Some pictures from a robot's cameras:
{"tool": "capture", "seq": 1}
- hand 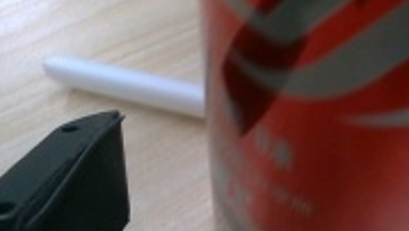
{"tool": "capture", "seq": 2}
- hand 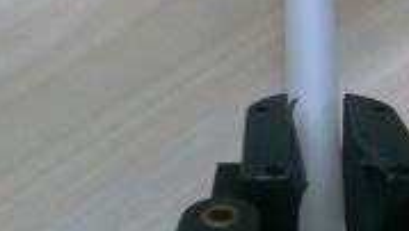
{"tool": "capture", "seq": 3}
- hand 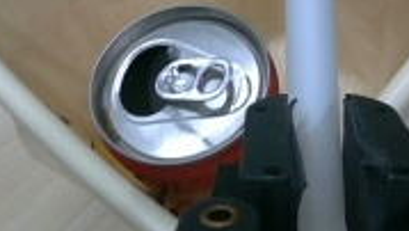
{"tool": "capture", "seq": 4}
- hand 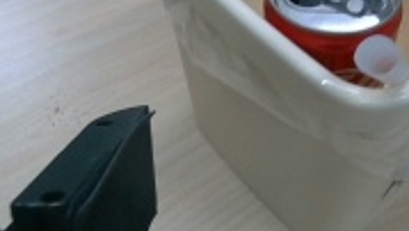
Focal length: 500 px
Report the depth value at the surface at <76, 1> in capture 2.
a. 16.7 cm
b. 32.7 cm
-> a
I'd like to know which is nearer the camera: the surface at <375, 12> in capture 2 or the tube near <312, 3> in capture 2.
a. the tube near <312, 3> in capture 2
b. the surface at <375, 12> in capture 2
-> a
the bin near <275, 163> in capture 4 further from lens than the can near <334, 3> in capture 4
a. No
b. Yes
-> b
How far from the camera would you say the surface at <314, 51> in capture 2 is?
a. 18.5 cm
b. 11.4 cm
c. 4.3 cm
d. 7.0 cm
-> b
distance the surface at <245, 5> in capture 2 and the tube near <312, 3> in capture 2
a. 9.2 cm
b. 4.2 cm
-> b
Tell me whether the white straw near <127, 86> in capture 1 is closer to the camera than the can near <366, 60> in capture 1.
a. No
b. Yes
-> a
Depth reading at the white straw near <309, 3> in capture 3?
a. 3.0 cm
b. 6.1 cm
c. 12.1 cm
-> c
